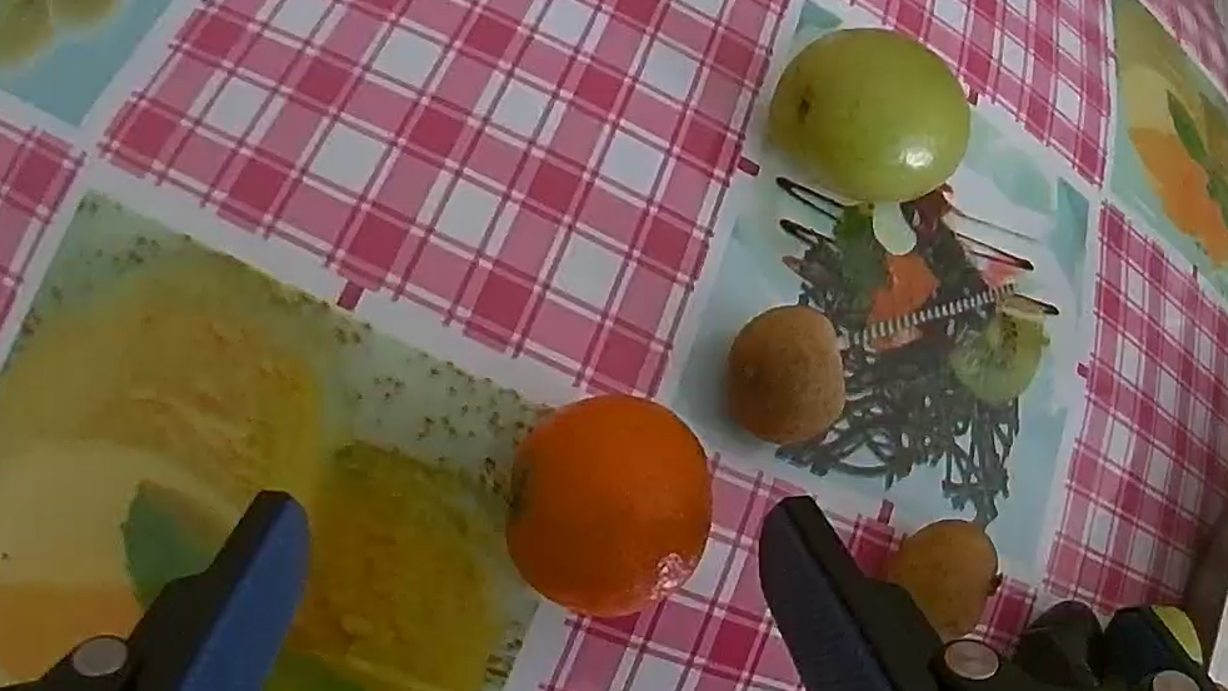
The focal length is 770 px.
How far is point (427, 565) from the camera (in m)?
0.13
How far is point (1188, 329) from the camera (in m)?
0.19
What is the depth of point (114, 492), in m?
0.12
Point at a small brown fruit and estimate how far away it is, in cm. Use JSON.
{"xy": [946, 573], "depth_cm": 13.2}
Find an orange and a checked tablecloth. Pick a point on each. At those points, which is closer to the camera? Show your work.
Orange: pixel (607, 506), depth ≈ 11.1 cm
Checked tablecloth: pixel (465, 18), depth ≈ 16.0 cm
Comparison: 11.1 < 16.0
Answer: orange
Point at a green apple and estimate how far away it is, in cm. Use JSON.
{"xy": [872, 110], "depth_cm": 14.0}
